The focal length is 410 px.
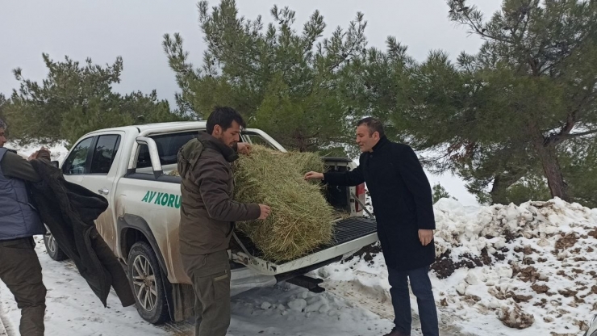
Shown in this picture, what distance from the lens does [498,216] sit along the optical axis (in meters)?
5.78

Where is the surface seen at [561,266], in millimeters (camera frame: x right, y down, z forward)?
(2993, 1114, 4703)

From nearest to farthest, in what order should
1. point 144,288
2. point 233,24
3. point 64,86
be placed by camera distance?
point 144,288 < point 233,24 < point 64,86

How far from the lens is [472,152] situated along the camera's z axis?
929cm

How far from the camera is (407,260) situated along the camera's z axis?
3322 mm

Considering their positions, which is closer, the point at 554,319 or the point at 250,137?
the point at 554,319

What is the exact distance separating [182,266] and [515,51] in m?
7.50

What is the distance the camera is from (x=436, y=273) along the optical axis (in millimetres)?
5027

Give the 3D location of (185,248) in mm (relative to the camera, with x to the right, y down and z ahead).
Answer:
(-787, 557, 2873)

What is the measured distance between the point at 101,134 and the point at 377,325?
3837 millimetres

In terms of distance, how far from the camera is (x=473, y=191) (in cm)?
1149

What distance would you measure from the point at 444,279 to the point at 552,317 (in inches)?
47.8

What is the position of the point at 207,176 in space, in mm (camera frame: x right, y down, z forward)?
(-591, 55, 2693)

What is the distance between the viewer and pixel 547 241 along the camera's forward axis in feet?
17.2

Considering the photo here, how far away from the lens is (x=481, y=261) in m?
5.09

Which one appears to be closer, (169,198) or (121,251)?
(169,198)

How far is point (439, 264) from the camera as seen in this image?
5.14 m

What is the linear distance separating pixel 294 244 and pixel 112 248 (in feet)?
8.13

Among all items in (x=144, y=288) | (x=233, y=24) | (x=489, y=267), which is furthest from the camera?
(x=233, y=24)

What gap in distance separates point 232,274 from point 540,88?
617cm

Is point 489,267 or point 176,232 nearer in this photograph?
point 176,232

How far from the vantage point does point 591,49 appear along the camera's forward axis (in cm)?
704

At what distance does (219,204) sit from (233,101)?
5.74 meters
